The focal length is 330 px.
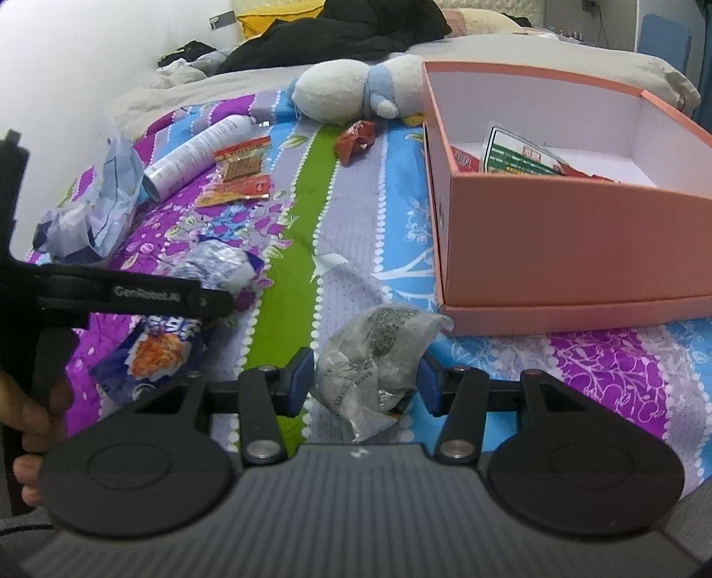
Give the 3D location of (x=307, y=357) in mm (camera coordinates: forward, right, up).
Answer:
(123, -20, -32)

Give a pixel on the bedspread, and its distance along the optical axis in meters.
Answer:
(356, 213), 0.321 meters

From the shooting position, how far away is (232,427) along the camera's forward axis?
180 mm

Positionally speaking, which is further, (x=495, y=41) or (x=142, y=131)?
(x=495, y=41)

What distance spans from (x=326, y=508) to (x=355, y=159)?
1.328 feet

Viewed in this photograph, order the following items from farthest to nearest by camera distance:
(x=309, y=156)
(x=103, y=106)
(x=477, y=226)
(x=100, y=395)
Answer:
(x=103, y=106) > (x=309, y=156) > (x=100, y=395) > (x=477, y=226)

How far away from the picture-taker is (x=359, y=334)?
0.139m

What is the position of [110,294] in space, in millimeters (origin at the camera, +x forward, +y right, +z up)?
(127, -123, -9)

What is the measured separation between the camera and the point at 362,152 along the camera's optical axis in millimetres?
413

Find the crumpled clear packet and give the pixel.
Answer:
(374, 351)

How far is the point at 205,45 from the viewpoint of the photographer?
5.039ft

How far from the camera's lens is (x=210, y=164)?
0.460 m

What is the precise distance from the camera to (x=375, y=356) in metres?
0.132

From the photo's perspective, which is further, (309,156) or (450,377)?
(309,156)

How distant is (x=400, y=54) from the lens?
2.228ft

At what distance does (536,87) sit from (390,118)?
211 millimetres

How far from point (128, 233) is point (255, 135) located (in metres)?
0.275

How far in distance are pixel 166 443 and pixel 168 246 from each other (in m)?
0.331

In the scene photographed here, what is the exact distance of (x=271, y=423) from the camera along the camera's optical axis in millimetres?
66

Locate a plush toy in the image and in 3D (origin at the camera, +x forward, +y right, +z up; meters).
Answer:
[337,95], at (0.427, -0.034, 0.258)

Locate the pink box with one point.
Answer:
(556, 240)
